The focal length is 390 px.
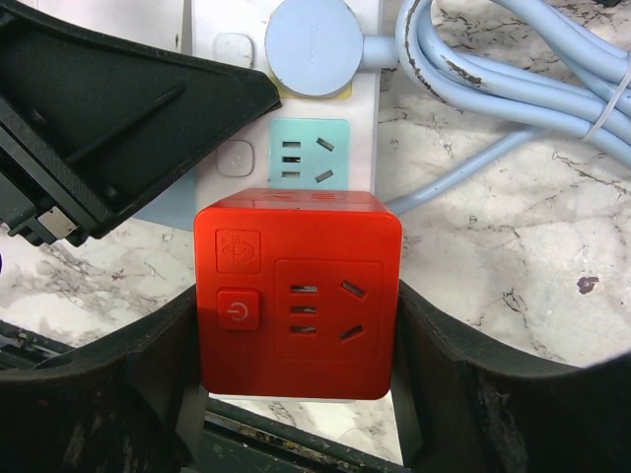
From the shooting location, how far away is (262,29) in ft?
0.51

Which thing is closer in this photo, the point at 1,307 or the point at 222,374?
the point at 222,374

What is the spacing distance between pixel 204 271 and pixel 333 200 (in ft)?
0.15

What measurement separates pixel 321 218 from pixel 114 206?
0.234 feet

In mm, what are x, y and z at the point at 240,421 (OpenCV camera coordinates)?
(-58, 134, 282)

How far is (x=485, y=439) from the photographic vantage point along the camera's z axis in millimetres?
62

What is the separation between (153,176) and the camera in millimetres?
136

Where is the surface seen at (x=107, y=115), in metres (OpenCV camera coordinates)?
(-0.070, -0.041, 0.128)

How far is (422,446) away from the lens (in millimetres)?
98

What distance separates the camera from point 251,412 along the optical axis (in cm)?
27.5

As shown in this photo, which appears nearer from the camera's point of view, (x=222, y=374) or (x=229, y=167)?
(x=222, y=374)

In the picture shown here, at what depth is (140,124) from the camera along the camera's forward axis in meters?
0.13

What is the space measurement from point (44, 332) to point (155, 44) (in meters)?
0.26

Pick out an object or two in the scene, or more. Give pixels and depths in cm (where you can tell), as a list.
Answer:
- red cube-shaped plug (297, 297): 10.9 cm
- round pale-blue plug (314, 44): 13.9 cm
- coiled cable (493, 69)
- socket (365, 148): 16.1 cm

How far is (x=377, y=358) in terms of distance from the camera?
0.370ft

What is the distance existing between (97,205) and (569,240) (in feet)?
0.65

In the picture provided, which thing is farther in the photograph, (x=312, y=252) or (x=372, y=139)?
(x=372, y=139)

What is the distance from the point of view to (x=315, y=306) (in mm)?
109
